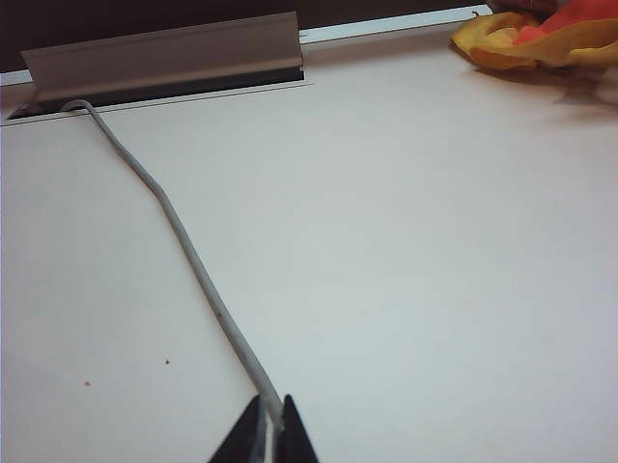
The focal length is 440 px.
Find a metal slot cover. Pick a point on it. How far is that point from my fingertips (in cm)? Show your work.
Where the fingertips would meet: pixel (273, 400), depth ~ 9.6 cm
Metal slot cover: pixel (163, 54), depth ~ 60.0 cm
Forward = object depth - fingertip depth = 60.0 - 9.6 = 50.4 cm
Right of the fingertips ~ -19.6 cm
Down from the fingertips ~ -27.6 cm
Straight-line distance = sqrt(forward**2 + right**2 + down**2) = sqrt(50.4**2 + (-19.6)**2 + (-27.6)**2) = 60.7 cm
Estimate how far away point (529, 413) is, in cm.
19.2
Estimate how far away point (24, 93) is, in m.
0.63
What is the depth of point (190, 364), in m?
0.24
